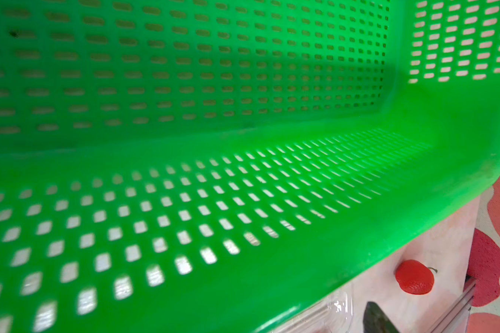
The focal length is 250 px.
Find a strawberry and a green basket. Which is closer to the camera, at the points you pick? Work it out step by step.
Strawberry: at (415, 278), depth ≈ 30.7 cm
Green basket: at (206, 126), depth ≈ 13.9 cm
Comparison: 13.9 < 30.7
Closer: green basket
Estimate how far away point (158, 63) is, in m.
0.120
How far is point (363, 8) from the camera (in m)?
0.194
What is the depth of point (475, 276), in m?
0.571
